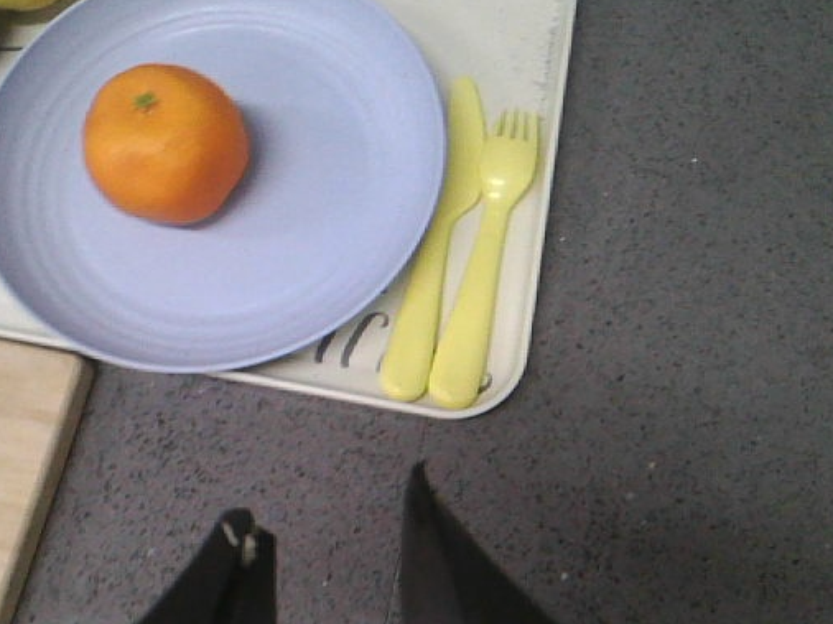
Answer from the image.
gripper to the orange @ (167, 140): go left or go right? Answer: left
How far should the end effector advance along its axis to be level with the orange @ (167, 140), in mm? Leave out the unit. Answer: 250
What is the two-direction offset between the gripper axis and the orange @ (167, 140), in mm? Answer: left by 68; up by 31
